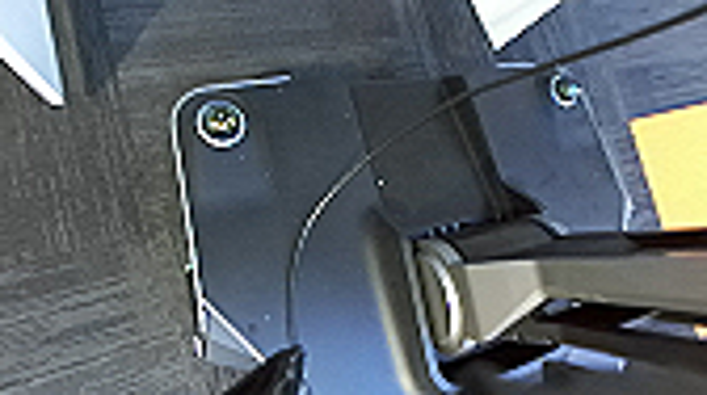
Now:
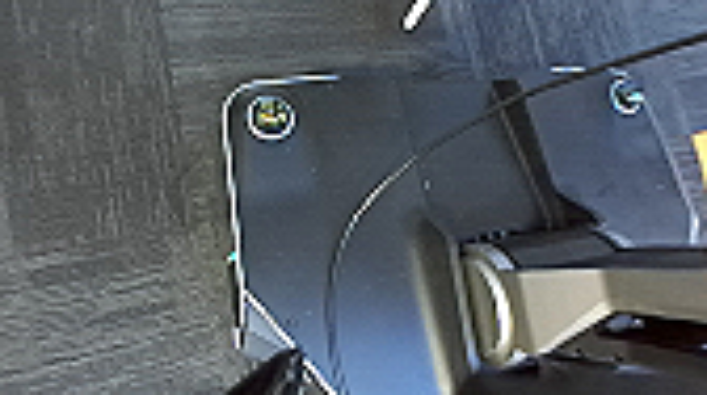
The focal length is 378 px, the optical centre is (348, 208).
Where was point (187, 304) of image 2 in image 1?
[146, 315]
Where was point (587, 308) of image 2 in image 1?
[524, 296]
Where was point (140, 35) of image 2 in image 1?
[83, 40]
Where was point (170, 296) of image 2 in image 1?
[128, 308]
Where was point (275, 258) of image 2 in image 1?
[232, 265]
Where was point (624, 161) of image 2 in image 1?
[565, 152]
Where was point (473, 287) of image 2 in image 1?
[426, 282]
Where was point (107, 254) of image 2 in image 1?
[58, 269]
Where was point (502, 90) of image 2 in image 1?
[453, 86]
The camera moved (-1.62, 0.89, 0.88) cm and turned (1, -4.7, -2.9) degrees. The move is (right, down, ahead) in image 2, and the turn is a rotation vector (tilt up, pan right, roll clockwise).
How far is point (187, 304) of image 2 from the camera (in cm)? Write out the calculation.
In image 1: (146, 315)
Lens distortion: small
With the camera's turn undone = (146, 315) rotated by (-1, 4.7, 2.9) degrees = (178, 309)
Disparity in x = 178 − 187 = -9 px, too small to triangulate
Depth by eye ≈ 63.7 cm
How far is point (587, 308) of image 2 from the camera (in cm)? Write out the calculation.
In image 1: (524, 296)
Lens distortion: small
With the camera's turn undone = (524, 296) rotated by (-1, 4.7, 2.9) degrees = (559, 317)
Disparity in x = 559 − 587 = -28 px
Pixels from centre = 559 − 348 = 211 px
Depth = (focal length × move right − pixels from centre × move ahead) ÷ disparity = (378 × (-1.62) − 211 × 0.88) ÷ (-28) = (-612.36 − 185.68) ÷ (-28) = -798.04 ÷ (-28) = 28.5 cm
